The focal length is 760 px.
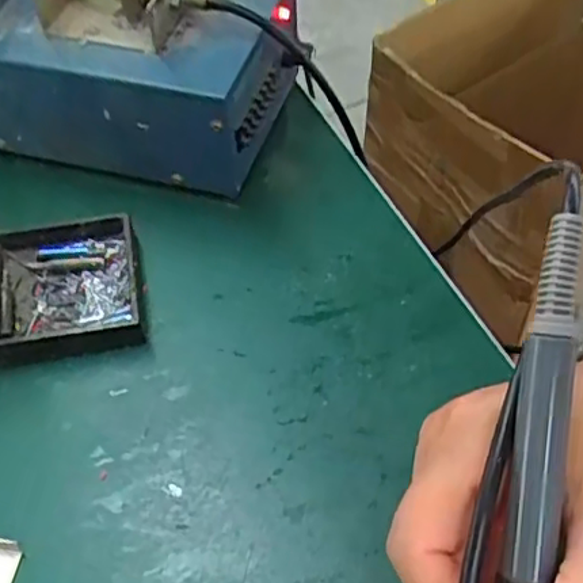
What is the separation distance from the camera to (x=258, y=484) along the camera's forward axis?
32.5 centimetres

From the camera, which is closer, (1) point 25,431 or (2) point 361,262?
(1) point 25,431

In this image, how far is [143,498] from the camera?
1.067 feet

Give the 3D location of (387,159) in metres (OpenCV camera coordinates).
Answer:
(0.119, -0.161, 0.977)

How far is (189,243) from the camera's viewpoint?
1.395ft

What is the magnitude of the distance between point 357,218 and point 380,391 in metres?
0.115

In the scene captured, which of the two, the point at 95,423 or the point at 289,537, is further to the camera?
the point at 95,423

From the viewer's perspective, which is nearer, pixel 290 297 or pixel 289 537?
pixel 289 537

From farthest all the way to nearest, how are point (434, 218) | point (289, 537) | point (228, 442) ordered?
1. point (434, 218)
2. point (228, 442)
3. point (289, 537)

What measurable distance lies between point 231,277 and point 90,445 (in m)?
0.116

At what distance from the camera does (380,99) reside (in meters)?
0.926

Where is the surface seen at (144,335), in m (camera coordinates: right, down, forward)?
(-0.074, 0.023, 0.383)

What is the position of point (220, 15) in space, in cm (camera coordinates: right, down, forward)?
(-3.8, -14.5, 42.8)

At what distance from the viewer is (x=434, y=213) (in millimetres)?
907

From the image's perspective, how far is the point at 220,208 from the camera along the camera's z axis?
44.4cm

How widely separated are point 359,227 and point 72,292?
0.515ft

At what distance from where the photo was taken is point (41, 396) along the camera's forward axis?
1.188 feet

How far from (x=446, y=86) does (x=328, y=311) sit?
857mm

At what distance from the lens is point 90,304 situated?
1.270ft

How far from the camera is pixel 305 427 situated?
13.40 inches

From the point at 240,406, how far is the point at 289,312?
0.202 ft

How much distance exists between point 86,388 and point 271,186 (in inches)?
6.49

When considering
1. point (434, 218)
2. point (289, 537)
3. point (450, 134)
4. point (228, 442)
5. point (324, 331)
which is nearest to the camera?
point (289, 537)
